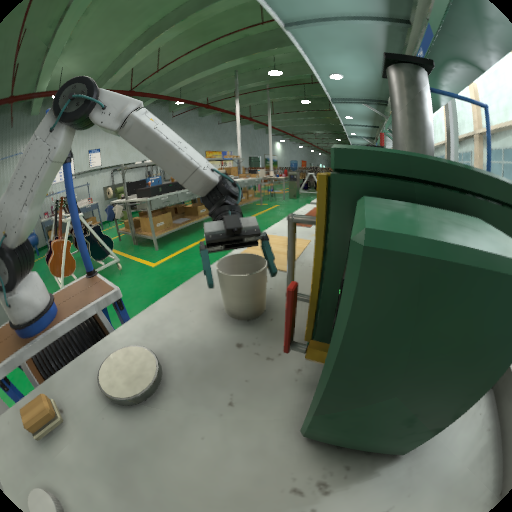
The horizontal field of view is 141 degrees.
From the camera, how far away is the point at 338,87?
1743 mm

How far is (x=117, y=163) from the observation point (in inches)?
217.70

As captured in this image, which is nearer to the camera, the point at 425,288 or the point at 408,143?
the point at 425,288

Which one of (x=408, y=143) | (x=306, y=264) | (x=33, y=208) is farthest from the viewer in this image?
(x=306, y=264)

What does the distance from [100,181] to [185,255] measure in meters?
5.224

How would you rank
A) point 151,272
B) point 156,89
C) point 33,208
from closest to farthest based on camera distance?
point 33,208 < point 151,272 < point 156,89

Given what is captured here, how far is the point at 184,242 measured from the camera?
337.1 cm

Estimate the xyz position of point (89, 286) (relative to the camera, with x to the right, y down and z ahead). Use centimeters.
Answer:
(-54.4, 10.0, 52.5)

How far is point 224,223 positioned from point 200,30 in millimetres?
5194

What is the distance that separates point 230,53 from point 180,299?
5535 millimetres

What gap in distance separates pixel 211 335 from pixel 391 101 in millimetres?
521

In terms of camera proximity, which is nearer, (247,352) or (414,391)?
(414,391)

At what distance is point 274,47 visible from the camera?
109.32 inches

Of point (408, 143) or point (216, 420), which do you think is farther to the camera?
point (408, 143)

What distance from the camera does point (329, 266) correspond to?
23.4cm

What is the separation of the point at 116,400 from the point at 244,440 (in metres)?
0.178

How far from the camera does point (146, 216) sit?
322.1cm

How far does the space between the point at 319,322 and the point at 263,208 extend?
5562 millimetres

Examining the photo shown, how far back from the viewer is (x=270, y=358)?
0.960 feet

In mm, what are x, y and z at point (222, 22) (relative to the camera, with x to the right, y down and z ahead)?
(-670, -4672, 2224)

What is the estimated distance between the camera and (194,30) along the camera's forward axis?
2359 millimetres

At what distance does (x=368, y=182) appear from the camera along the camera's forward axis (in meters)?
0.179

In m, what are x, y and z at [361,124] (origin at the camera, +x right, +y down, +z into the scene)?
(2.210, -2.755, 3.376)
